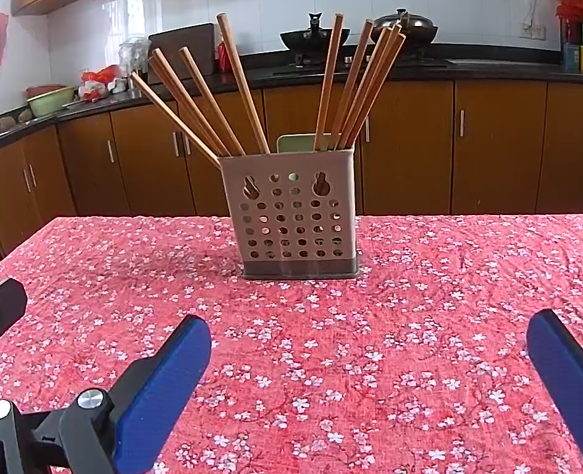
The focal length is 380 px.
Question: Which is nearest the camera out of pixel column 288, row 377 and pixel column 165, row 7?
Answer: Pixel column 288, row 377

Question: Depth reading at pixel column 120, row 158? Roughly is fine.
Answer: 1.7m

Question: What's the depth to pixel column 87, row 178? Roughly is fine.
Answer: 1.7m

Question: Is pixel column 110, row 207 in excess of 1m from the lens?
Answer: Yes

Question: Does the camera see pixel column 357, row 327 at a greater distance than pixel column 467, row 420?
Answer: Yes

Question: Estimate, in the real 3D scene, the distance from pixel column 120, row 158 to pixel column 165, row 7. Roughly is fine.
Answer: 0.9m

